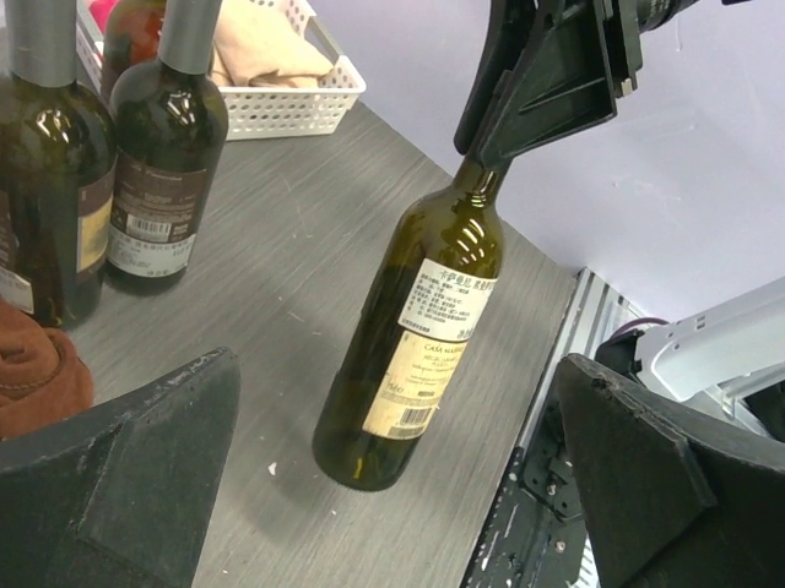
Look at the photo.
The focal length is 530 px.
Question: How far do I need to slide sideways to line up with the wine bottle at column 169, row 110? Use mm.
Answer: Left 145 mm.

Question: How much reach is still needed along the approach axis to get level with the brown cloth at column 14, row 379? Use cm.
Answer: ~10.3 cm.

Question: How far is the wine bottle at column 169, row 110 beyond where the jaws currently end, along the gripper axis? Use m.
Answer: ~0.220 m.

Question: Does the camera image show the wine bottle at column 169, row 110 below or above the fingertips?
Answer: Above.

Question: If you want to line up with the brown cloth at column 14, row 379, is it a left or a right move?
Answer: Left.

